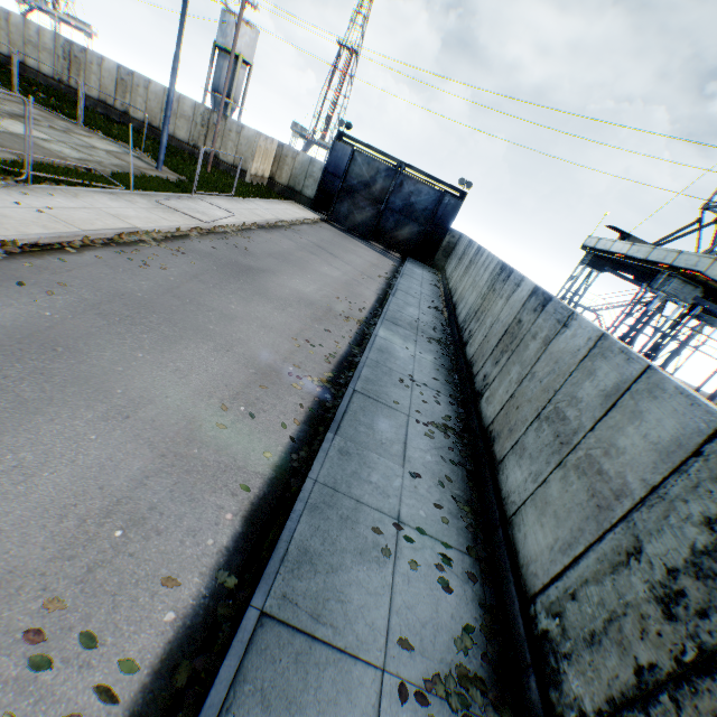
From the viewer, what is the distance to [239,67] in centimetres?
3978

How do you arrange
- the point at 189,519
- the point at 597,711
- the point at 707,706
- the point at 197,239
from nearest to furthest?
the point at 707,706
the point at 597,711
the point at 189,519
the point at 197,239

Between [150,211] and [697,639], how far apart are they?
15577mm

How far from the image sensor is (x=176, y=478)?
4.58m

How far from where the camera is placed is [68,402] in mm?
4879

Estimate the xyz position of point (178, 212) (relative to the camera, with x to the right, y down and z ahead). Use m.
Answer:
(-6.88, -5.60, 13.73)

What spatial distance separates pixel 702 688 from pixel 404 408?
19.5ft

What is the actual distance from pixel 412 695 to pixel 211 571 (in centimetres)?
234

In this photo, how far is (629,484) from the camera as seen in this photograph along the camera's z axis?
12.1ft

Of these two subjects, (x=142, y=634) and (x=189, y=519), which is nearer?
(x=142, y=634)

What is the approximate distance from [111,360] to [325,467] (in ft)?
12.9

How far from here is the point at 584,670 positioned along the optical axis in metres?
3.26

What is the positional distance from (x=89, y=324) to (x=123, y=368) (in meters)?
1.37

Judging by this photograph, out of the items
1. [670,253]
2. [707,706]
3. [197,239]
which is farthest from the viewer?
[670,253]

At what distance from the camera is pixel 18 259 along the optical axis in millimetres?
7207

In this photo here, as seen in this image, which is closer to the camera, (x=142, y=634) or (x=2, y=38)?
(x=142, y=634)

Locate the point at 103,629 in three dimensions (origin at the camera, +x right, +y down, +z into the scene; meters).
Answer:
(-2.21, 2.35, 3.11)

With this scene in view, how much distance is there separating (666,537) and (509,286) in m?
8.47

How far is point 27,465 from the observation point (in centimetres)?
398

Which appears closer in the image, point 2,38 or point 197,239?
point 197,239

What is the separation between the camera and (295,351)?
8.69 metres

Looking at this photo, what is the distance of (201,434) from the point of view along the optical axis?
17.6 feet

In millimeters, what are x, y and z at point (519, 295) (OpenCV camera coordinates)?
(4208, -1657, 9383)
